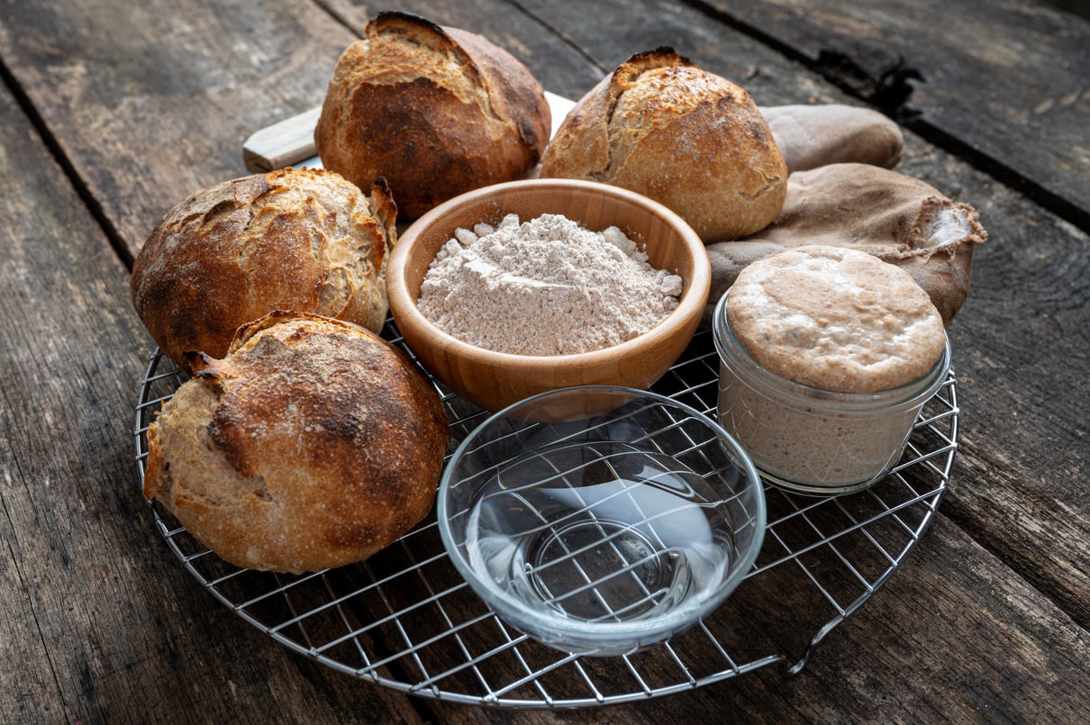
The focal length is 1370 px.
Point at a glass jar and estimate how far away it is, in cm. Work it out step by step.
Position in the image: (815, 421)
Edge pixels: (720, 394), (907, 443)
Apparent span = √((907 − 720)² + (443 − 394)²) = 193 px
Physical span ≈ 8.1 cm
Depth = focal length × physical span / apparent span = 1370 × 8.1 / 193 = 57.5 cm
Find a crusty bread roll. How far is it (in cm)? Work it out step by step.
Position in the image: (299, 445)
Edge pixels: (146, 471), (445, 421)
Apparent span = √((445 − 146)² + (471 − 421)²) = 303 px
Physical span ≈ 11.9 cm
Depth = focal length × physical span / apparent span = 1370 × 11.9 / 303 = 53.8 cm
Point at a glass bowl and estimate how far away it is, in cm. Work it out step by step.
Position in the image: (601, 517)
Edge pixels: (437, 511), (764, 523)
Apparent span = √((764 − 437)² + (523 − 511)²) = 327 px
Physical span ≈ 13.3 cm
Depth = focal length × physical span / apparent span = 1370 × 13.3 / 327 = 55.7 cm
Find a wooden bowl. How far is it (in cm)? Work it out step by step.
Position in the image: (567, 368)
Edge pixels: (390, 307), (711, 275)
Apparent span = √((711 − 390)² + (307 − 275)²) = 323 px
Physical span ≈ 14.3 cm
Depth = focal length × physical span / apparent span = 1370 × 14.3 / 323 = 60.7 cm
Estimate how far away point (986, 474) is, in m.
0.618
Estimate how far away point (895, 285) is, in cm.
58.3
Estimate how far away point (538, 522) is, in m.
0.566
